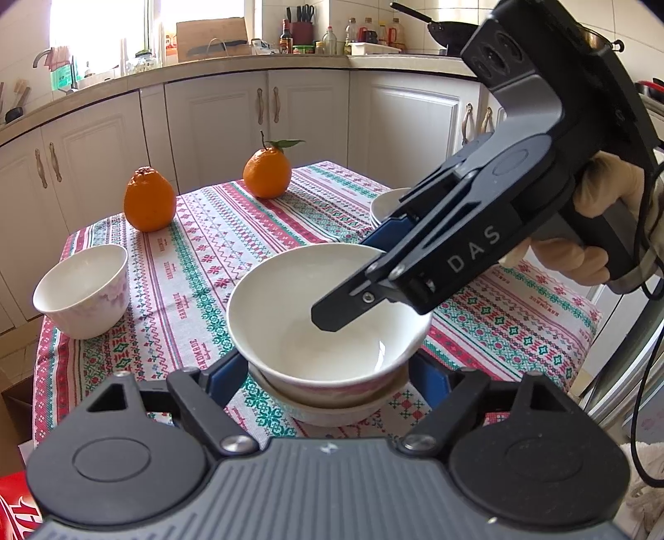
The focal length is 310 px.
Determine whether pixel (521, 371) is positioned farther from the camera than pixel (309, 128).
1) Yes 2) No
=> 2
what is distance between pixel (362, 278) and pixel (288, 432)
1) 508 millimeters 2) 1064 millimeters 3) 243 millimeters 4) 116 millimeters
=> 4
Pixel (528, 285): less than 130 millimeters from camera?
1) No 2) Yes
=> 1
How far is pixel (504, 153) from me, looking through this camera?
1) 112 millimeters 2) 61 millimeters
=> 1
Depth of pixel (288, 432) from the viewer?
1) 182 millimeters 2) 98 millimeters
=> 1
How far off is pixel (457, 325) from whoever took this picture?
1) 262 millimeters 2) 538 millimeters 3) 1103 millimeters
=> 1
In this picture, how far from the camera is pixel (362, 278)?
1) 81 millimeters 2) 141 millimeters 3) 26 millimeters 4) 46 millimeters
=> 2
